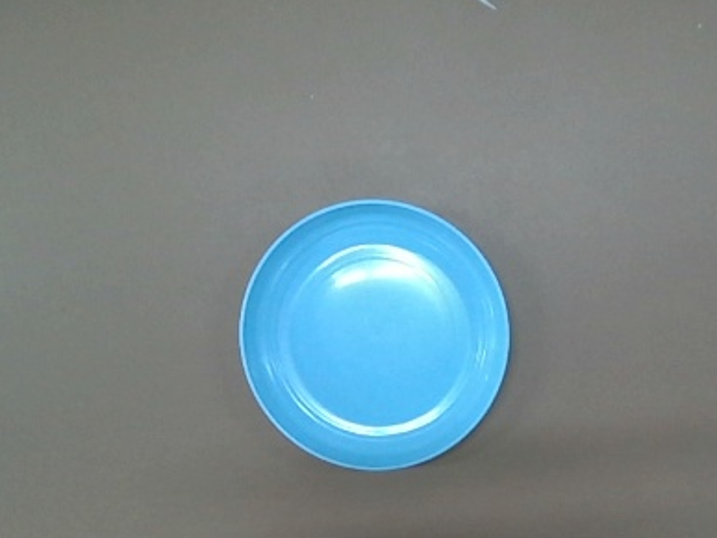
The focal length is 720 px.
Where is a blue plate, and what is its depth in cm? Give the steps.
Pixel: (377, 323)
Opposite edges: (241, 334), (508, 334)
Span in the image = 508 - 241 = 267 px
Real span ≈ 19.6 cm
Depth = focal length · real span / span in the image = 720 · 19.6 / 267 = 52.9 cm
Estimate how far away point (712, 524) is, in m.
0.556
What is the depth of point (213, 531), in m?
0.571
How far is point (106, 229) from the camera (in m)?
0.545
